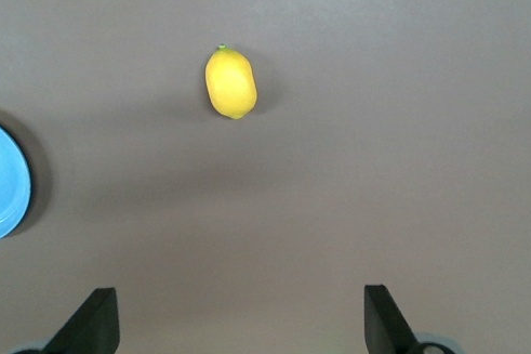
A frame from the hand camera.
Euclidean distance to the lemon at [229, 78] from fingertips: 37 cm.
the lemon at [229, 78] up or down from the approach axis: Up.
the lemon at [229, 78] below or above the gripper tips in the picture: Above.
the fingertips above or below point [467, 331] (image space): Above.
